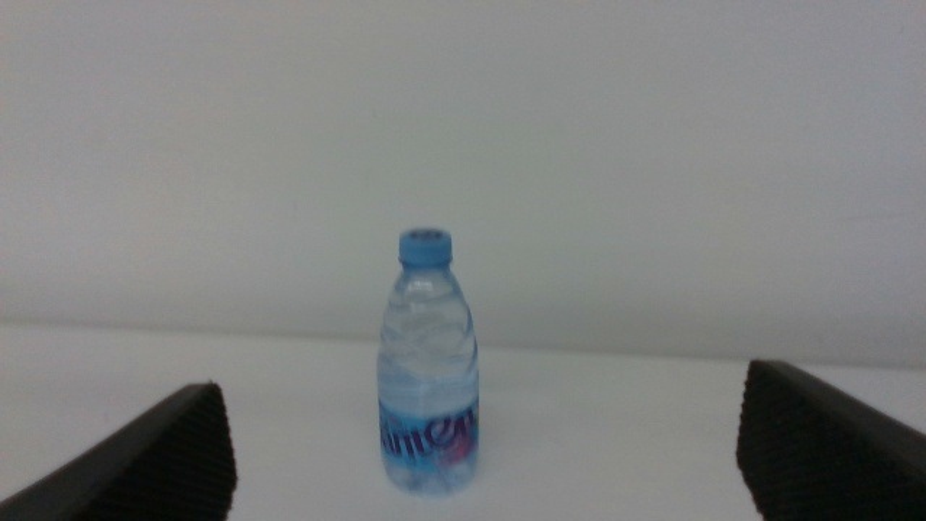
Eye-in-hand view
<question>Quick check: the bottle wider than 9.4 centimeters?</question>
<answer>no</answer>
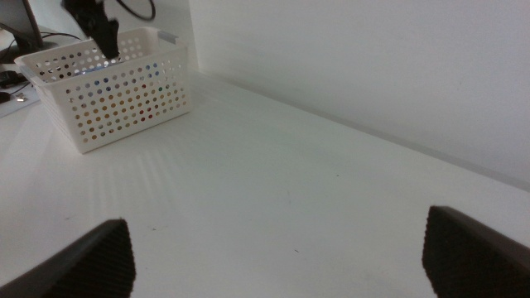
<question>Quick check: the dustbin wider than 7 centimeters?</question>
<answer>yes</answer>
